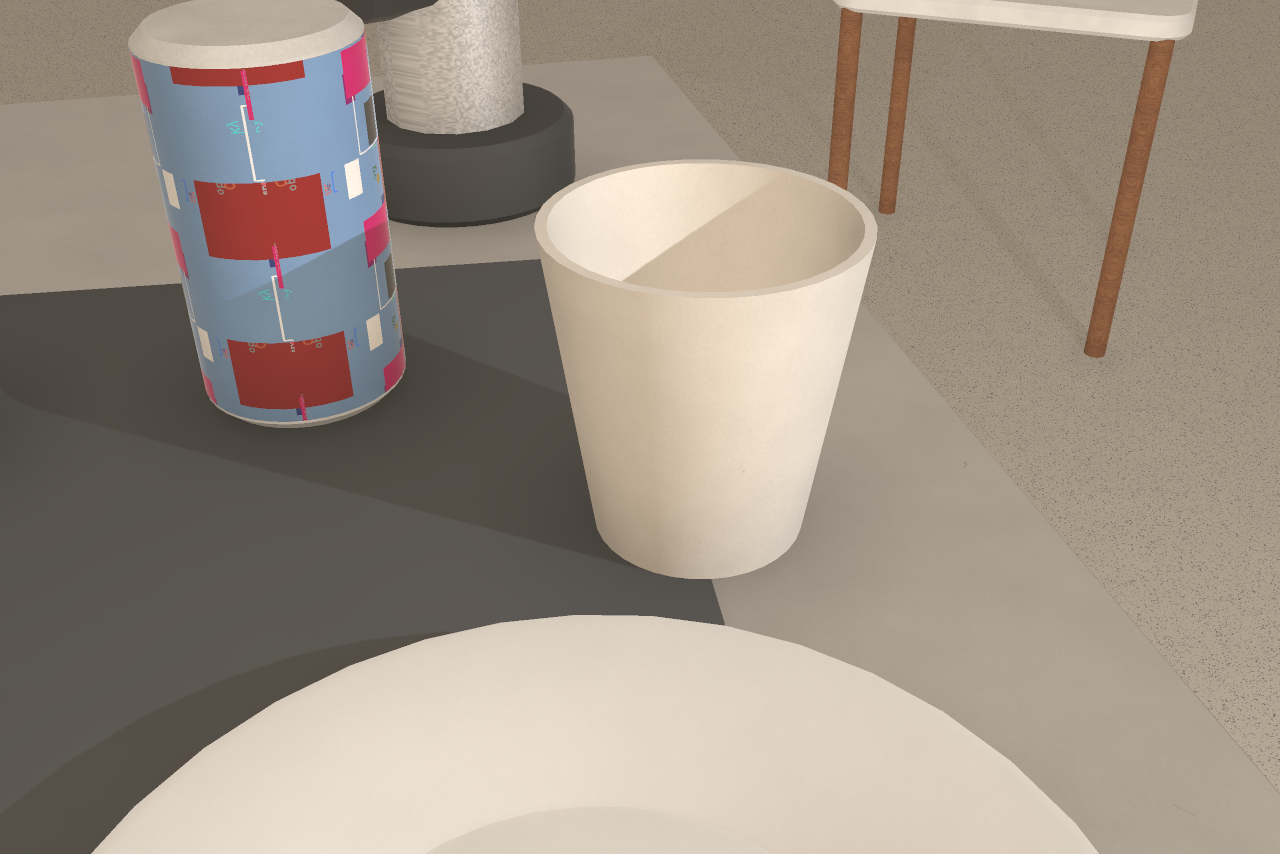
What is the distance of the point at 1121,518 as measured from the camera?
1408mm

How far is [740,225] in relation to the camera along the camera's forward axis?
0.351 metres

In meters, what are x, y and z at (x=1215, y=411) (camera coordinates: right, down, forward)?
(0.736, -0.020, 1.597)

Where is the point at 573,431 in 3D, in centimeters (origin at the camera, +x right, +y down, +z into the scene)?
(-2.1, 0.1, 39.9)

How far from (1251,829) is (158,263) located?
43.3 cm

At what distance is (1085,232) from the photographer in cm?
206.6

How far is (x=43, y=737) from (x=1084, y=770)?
0.239 m

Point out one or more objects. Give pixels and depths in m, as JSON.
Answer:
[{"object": "cup", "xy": [703, 368], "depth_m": 0.290}]

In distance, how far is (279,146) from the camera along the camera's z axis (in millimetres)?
348

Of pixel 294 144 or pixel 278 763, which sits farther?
pixel 294 144

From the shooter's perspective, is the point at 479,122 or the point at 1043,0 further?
the point at 1043,0

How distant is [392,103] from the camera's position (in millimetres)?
538

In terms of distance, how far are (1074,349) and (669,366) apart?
1.565 meters

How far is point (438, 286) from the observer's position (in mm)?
486

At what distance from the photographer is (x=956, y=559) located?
34.5 centimetres

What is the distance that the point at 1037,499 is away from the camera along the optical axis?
4.722 ft

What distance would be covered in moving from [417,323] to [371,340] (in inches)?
2.57

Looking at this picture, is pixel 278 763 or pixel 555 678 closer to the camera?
pixel 278 763
